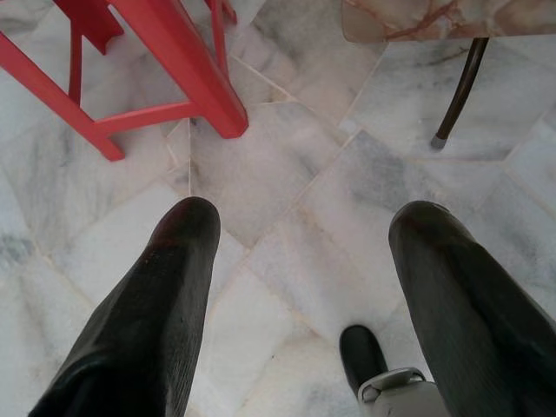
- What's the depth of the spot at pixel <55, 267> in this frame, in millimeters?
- It's 757mm away.
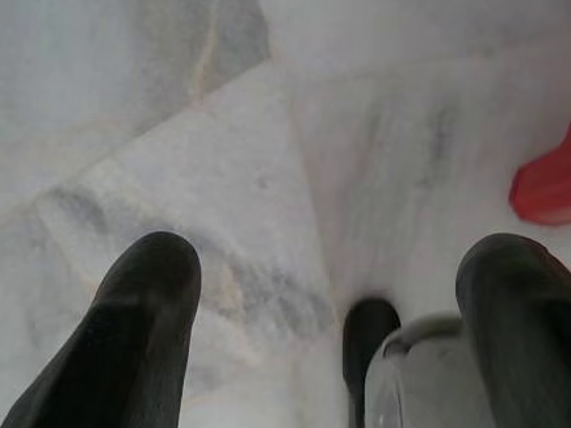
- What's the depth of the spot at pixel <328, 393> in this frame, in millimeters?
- It's 629mm away.
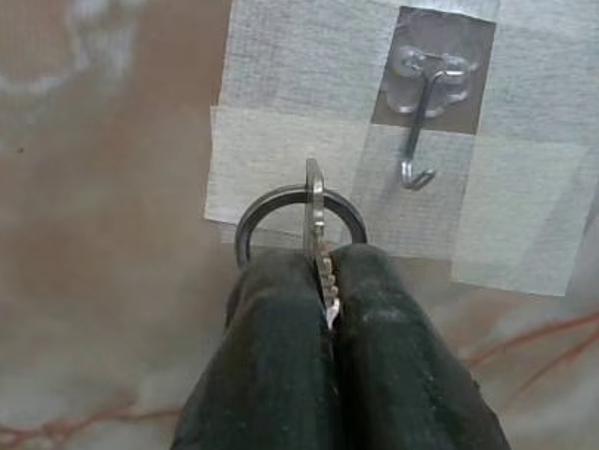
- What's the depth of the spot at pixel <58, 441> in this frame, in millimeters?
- It's 171mm away.
